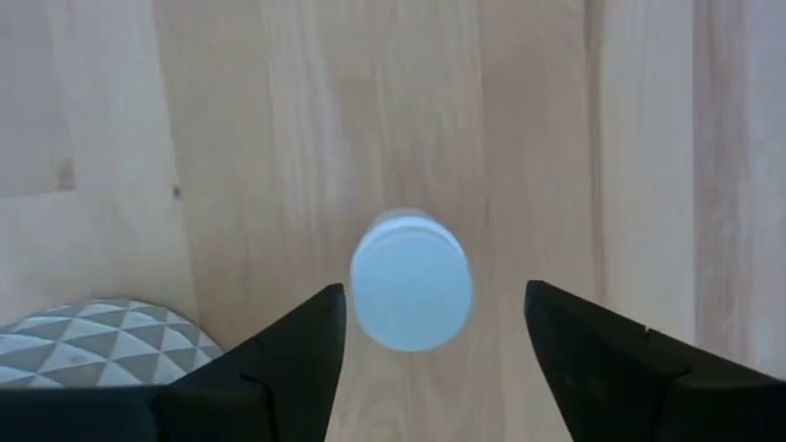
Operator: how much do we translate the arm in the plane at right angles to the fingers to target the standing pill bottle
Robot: left by 0.2 inches, up by 0.1 inches
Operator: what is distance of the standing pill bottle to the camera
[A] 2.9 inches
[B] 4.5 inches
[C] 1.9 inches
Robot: [B] 4.5 inches
